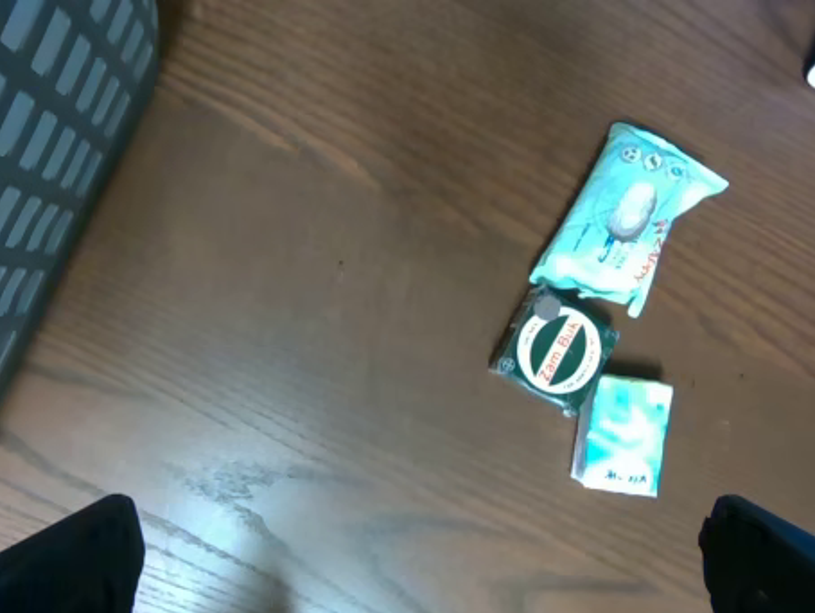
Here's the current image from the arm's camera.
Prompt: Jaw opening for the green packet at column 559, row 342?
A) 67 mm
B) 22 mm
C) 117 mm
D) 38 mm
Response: A

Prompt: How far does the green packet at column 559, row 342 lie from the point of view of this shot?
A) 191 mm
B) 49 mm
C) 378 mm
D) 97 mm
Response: C

